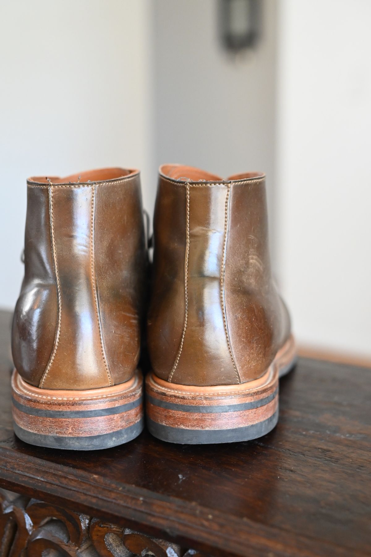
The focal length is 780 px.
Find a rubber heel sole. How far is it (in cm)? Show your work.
Position in the image: (217, 407)
Edge pixels: (147, 423), (277, 394)
Apparent size = sqrt((277 - 147)**2 + (423 - 394)**2) = 133 px
Physical size ~ 7.4 cm
Depth = focal length * physical size / apparent size = 780 * 7.4 / 133 = 43.4 cm
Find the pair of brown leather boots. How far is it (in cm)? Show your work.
Position in the image: (183, 313)
Edge pixels: (83, 447), (212, 175)
Apparent size = sqrt((212 - 83)**2 + (447 - 175)**2) = 301 px
Physical size ~ 16.6 cm
Depth = focal length * physical size / apparent size = 780 * 16.6 / 301 = 43.0 cm
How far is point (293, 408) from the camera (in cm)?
48.7
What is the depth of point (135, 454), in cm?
42.7
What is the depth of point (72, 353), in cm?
42.2
